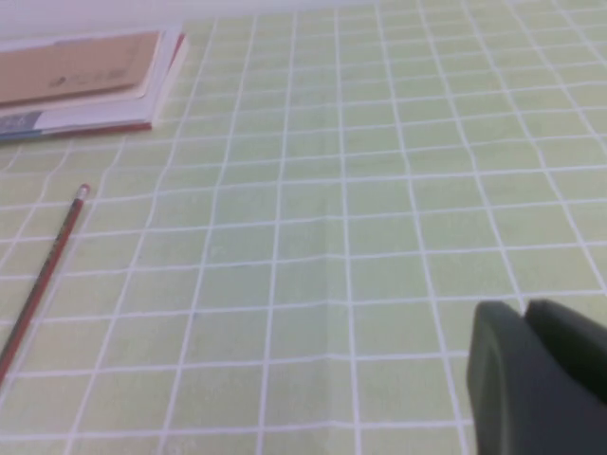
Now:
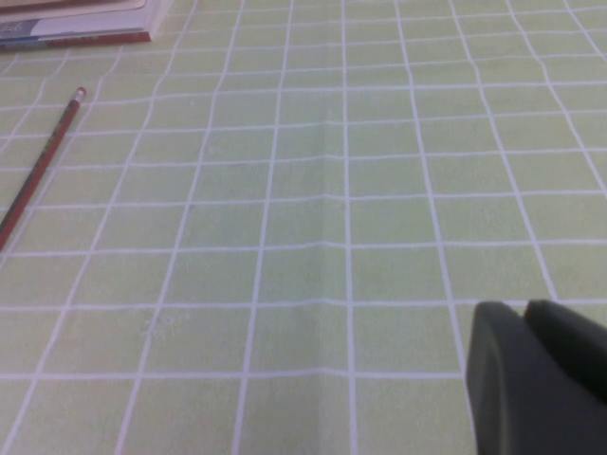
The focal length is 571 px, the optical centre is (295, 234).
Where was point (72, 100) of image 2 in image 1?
[76, 199]
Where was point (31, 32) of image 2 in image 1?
[35, 125]
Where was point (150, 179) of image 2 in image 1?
[154, 285]
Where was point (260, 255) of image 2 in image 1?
[265, 370]
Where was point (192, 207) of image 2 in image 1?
[196, 316]
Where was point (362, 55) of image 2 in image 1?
[359, 141]
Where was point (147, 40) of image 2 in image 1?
[149, 128]
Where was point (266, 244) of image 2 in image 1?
[271, 357]
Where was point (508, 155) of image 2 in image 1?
[508, 252]
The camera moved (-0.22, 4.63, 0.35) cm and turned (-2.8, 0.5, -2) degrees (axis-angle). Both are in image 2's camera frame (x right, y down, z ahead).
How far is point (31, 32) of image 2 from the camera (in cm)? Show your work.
In image 1: (35, 125)
Lens distortion: small
Corrected for the turn = (35, 125) rotated by (2.8, -0.5, 2) degrees = (31, 86)
Parallax in y = 86 - 32 = 54 px
Pixels from centre = 86 - 234 = -148 px
Depth = (focal length · move down - pixels from centre · move ahead) / parallax = (571 · 4.63 - (-148) · 0.35) / 54 = (2643.73 - (-51.8)) / 54 = 2695.53 / 54 = 49.9 cm
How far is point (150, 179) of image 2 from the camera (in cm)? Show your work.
In image 1: (154, 285)
Lens distortion: small
Corrected for the turn = (154, 285) rotated by (2.8, -0.5, 2) degrees = (148, 252)
Parallax in y = 252 - 179 = 73 px
Pixels from centre = 252 - 234 = 18 px
Depth = (focal length · move down - pixels from centre · move ahead) / parallax = (571 · 4.63 - 18 · 0.35) / 73 = (2643.73 - 6.3) / 73 = 2637.43 / 73 = 36.1 cm
